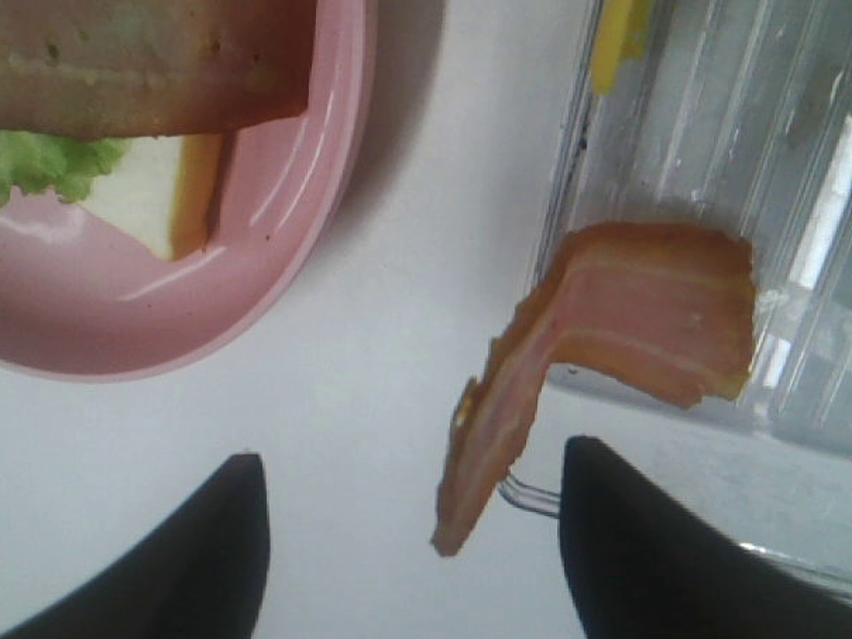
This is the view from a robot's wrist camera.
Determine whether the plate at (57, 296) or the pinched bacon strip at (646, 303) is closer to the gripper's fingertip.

the pinched bacon strip

